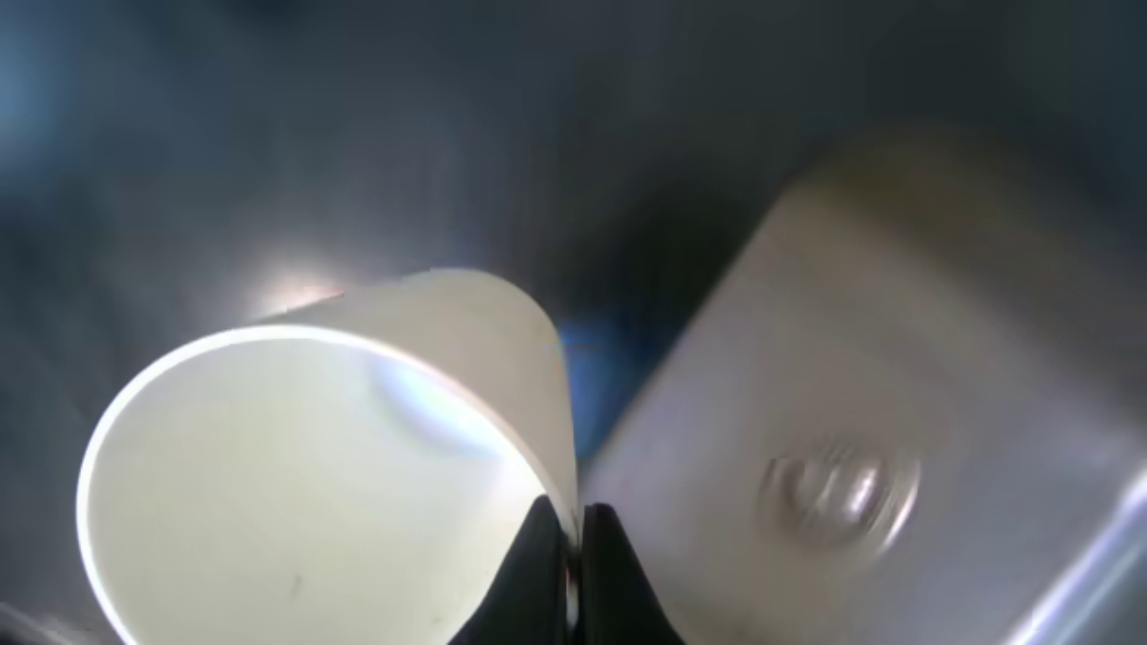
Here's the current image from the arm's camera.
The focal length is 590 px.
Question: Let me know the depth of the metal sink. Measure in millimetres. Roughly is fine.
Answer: 270

